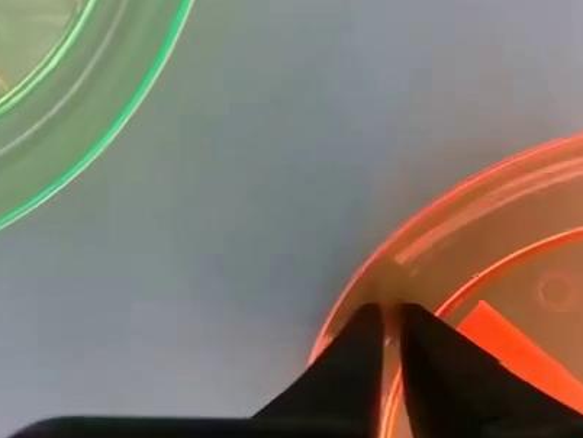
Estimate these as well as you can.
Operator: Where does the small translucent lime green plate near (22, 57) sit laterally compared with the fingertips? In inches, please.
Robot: left 2.7
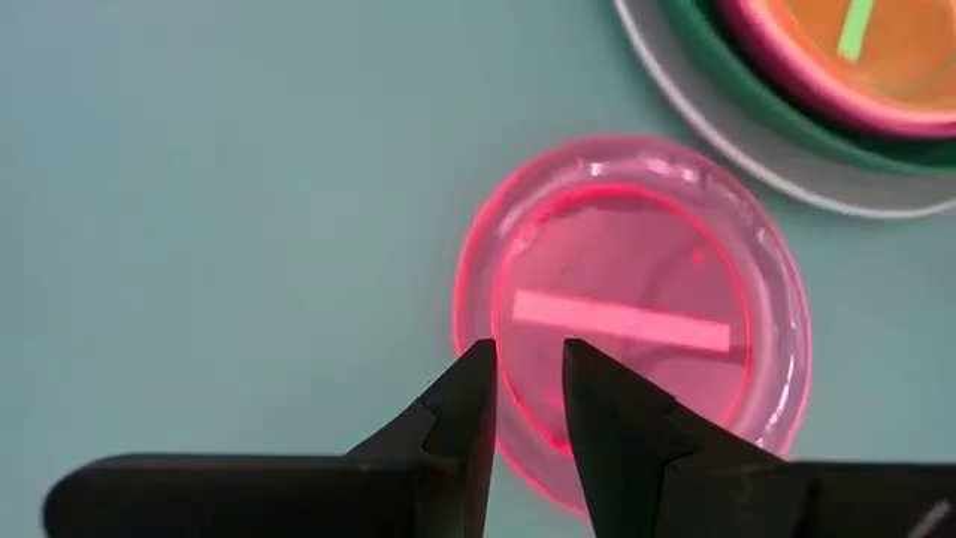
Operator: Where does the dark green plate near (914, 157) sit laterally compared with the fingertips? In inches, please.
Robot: right 7.1
